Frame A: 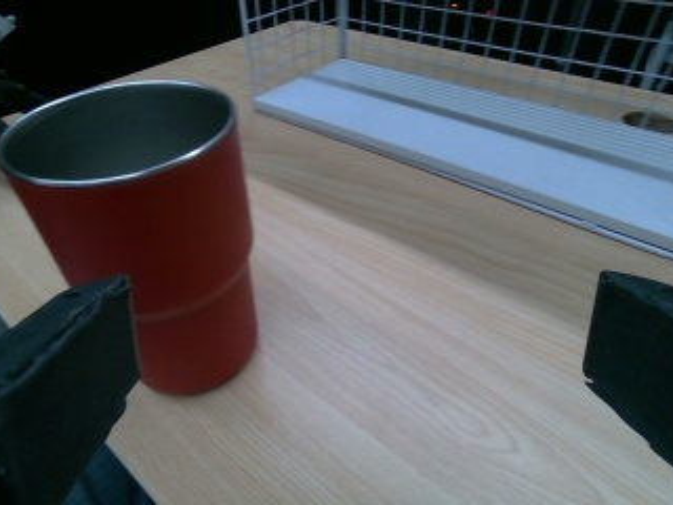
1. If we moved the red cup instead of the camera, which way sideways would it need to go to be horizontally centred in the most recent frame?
Right
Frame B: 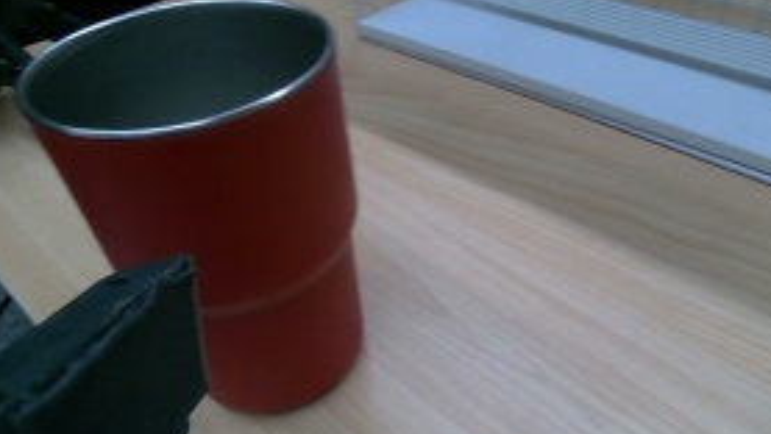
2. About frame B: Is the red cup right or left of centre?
Left
